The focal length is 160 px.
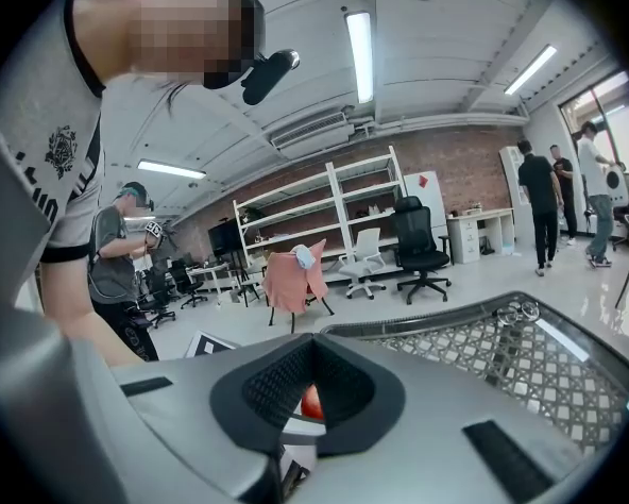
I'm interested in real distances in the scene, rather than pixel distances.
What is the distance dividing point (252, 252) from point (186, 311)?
1858 mm

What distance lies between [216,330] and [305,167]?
298.9 cm

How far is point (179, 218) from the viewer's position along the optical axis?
12.808 ft

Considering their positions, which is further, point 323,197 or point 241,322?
point 323,197

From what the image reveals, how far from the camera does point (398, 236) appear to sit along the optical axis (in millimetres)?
1754

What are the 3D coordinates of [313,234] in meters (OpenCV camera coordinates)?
(-0.010, -0.307, 2.780)

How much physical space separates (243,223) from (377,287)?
2.441 metres

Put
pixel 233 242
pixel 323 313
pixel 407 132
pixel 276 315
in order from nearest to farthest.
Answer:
1. pixel 323 313
2. pixel 276 315
3. pixel 407 132
4. pixel 233 242

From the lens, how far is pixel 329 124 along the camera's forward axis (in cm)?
192.3

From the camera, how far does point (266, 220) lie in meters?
2.558

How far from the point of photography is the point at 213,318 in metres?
2.143

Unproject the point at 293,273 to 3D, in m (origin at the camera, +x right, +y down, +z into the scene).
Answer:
(-0.165, 0.174, 1.260)

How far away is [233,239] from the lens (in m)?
3.010

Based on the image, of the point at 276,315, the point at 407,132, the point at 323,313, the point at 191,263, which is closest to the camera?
the point at 323,313

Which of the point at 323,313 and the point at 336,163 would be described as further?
the point at 336,163

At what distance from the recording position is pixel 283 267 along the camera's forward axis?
1.243m

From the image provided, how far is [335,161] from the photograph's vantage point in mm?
2611

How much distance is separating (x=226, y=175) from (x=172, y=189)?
1.263 meters

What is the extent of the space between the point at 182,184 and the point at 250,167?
151.2cm

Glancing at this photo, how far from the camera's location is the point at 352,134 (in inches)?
91.20

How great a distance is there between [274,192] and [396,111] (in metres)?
2.513

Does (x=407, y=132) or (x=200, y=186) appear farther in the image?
(x=200, y=186)

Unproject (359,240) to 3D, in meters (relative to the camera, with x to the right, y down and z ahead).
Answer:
(0.603, -0.149, 2.089)
